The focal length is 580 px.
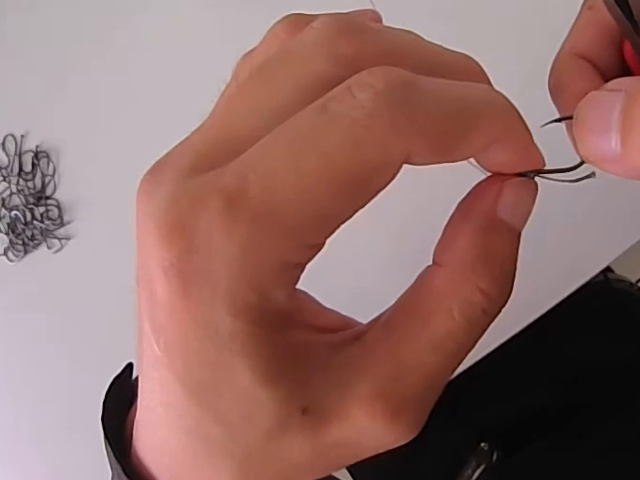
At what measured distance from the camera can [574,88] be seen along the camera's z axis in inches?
4.75

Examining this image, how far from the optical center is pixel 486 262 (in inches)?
4.56

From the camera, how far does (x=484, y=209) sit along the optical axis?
11.9 centimetres

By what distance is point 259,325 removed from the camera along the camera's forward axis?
0.342 ft

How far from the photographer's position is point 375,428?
0.392 feet

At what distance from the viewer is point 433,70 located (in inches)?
4.42
